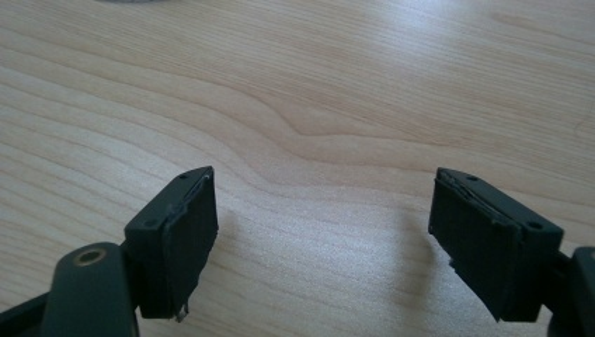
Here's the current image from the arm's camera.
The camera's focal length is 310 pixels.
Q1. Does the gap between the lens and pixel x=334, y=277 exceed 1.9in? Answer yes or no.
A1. yes

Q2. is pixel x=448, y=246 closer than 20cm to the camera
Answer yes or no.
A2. yes

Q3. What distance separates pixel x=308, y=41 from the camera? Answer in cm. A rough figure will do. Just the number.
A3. 15

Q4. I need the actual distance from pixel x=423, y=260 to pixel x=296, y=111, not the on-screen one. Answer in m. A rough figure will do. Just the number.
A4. 0.08

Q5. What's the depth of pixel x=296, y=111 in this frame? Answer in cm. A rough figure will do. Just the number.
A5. 13

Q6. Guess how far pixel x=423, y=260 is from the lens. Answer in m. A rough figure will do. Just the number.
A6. 0.10

